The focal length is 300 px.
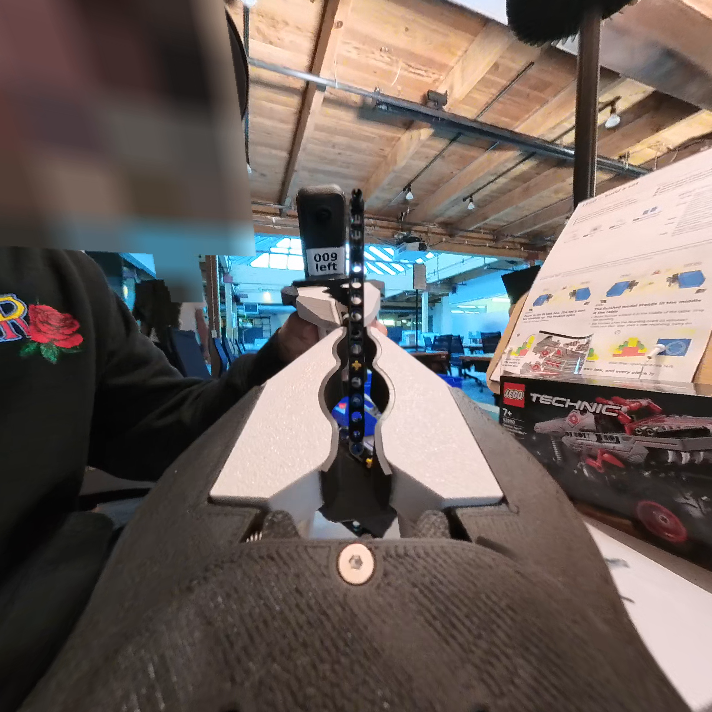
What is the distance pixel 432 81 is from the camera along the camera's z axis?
2930 mm

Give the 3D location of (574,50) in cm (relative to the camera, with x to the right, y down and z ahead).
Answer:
(109.8, -153.6, 150.1)

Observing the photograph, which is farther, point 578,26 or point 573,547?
point 578,26

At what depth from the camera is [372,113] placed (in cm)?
334.0

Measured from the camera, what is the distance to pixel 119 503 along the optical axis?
42.9 centimetres

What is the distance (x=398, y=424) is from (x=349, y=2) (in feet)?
10.05

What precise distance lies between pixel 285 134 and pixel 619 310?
438.2 centimetres

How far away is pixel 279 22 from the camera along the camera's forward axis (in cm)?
237.7

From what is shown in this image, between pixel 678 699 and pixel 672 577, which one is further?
pixel 672 577

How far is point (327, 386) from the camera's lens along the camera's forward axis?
0.10m

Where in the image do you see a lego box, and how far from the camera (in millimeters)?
(616, 443), 291 millimeters

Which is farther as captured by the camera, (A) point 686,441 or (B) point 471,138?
(B) point 471,138

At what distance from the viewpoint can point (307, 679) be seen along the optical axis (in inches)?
1.52

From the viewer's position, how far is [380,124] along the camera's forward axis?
11.579 ft

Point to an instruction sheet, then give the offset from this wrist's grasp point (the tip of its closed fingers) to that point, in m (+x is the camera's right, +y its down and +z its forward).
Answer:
(624, 308), offset (0.388, -0.055, 0.280)

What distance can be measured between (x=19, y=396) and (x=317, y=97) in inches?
137.41

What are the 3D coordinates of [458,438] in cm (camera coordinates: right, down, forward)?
(2.6, 2.1, 7.7)

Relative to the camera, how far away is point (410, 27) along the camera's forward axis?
242.2 cm

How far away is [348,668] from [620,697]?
0.03 m
